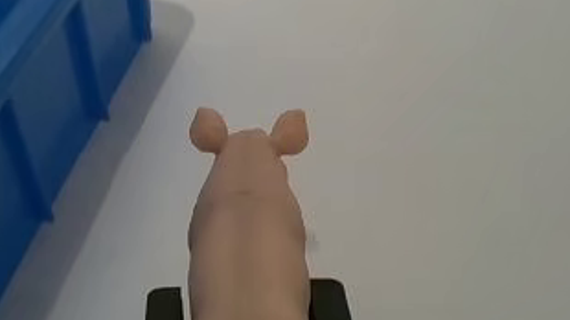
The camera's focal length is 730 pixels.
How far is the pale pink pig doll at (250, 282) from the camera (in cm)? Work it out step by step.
Physical span ≈ 2.6 cm
Edges: (188, 282), (307, 282)
Span in the image = 307 − 188 = 119 px
Distance = focal length × physical span / span in the image = 730 × 2.6 / 119 = 15.9 cm
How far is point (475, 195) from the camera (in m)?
0.24
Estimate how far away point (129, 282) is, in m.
0.22
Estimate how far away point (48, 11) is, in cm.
19.7
